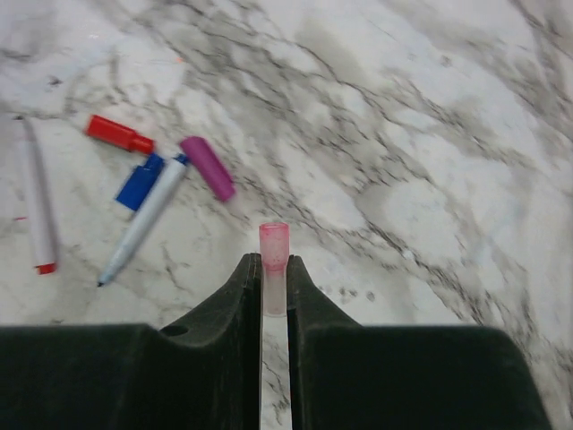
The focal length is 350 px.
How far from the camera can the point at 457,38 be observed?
240mm

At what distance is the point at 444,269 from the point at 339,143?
0.110 meters

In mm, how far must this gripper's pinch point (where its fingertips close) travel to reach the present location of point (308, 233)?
72

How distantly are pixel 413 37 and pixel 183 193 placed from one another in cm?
18.3

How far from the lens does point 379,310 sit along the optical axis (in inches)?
8.89

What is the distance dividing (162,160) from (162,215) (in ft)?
0.103

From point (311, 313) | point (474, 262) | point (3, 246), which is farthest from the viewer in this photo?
point (474, 262)

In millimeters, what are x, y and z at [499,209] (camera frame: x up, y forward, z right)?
(6, 243, 147)

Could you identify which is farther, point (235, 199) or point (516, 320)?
point (516, 320)

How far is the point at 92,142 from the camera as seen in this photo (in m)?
0.197

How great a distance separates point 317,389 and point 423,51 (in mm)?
256

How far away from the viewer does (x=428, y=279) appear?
0.232 metres

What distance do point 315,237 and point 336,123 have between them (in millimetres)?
74

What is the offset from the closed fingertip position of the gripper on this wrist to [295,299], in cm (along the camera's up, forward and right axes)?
(-0.2, -5.6, 0.8)

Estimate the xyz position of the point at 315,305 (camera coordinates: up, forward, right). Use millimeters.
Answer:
(-22, 89, 7)

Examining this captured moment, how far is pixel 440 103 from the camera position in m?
0.237

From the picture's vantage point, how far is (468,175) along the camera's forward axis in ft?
0.786

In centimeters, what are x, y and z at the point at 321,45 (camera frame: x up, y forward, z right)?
(11.0, 22.2, 2.1)

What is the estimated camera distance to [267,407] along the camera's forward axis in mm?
212

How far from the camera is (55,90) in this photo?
19.4cm

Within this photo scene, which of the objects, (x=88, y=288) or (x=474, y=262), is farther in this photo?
(x=474, y=262)

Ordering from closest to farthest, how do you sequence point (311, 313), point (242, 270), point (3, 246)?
point (311, 313)
point (242, 270)
point (3, 246)

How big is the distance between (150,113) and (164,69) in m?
0.027

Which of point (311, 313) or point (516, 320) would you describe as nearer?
point (311, 313)

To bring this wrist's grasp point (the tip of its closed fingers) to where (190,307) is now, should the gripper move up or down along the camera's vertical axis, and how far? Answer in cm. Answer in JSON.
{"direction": "down", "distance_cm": 3.3}

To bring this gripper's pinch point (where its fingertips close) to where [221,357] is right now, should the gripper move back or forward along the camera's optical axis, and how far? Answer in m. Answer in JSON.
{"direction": "back", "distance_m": 0.093}

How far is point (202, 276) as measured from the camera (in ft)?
0.678
